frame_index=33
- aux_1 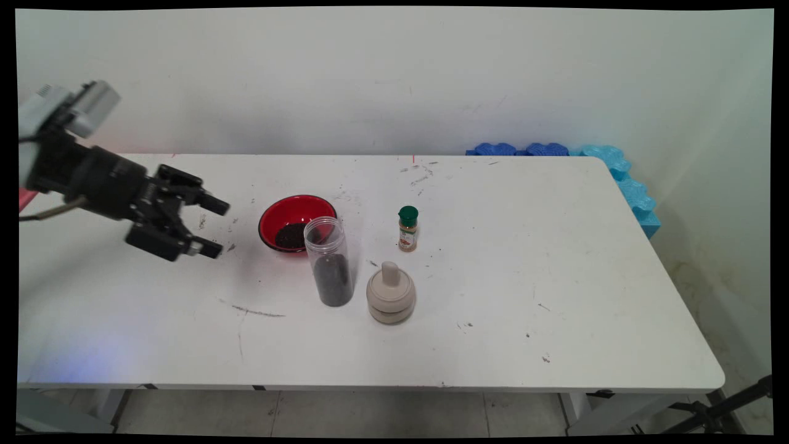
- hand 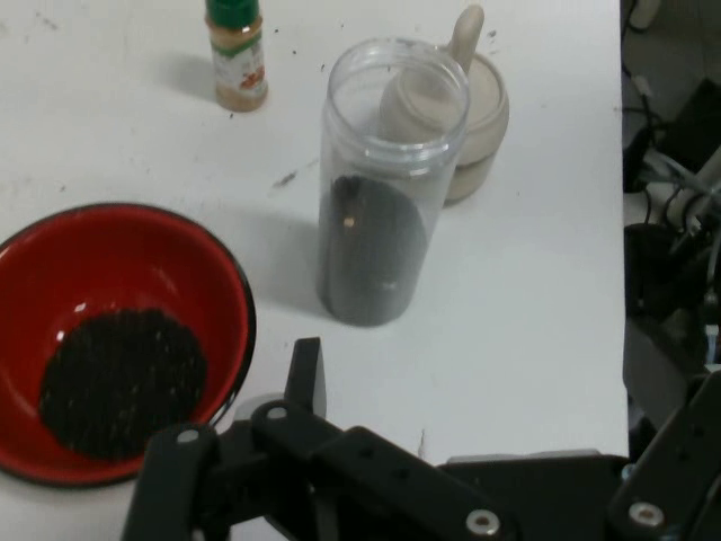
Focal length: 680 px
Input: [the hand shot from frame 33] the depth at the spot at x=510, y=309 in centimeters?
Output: 44.4
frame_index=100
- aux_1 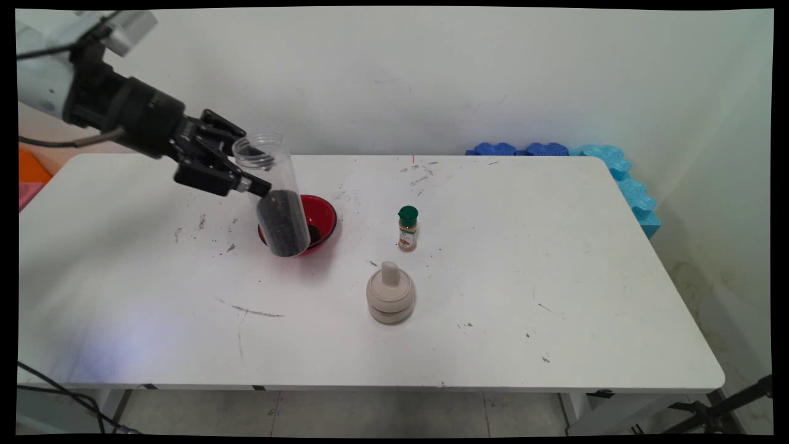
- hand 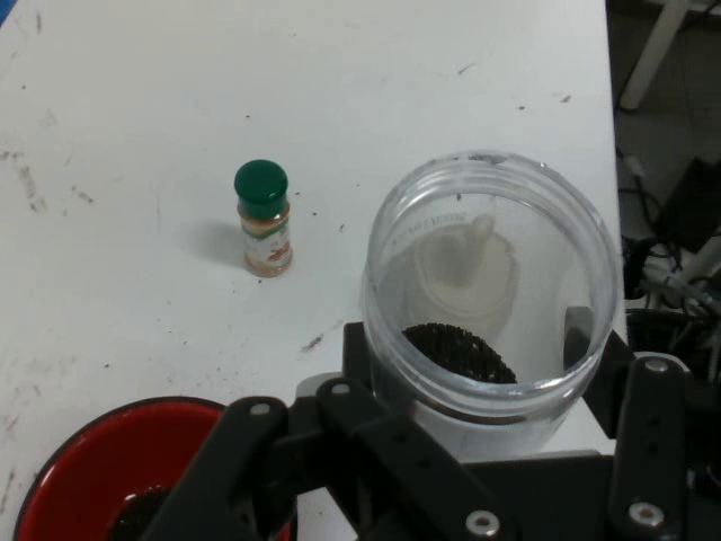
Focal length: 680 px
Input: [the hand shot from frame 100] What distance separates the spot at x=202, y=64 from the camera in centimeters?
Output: 65.5
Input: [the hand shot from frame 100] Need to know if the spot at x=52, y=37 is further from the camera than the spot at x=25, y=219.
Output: yep
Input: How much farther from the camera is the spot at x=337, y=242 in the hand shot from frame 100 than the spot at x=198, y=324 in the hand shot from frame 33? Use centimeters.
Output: 15.1
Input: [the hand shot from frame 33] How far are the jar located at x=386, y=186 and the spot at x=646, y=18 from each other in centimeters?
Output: 125.3
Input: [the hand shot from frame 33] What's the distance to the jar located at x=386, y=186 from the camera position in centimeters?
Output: 29.8
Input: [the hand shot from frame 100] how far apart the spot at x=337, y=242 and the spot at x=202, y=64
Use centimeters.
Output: 23.8
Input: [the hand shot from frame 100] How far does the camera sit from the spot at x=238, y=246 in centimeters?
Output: 55.3
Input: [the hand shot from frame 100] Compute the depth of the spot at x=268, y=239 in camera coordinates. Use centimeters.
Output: 49.6
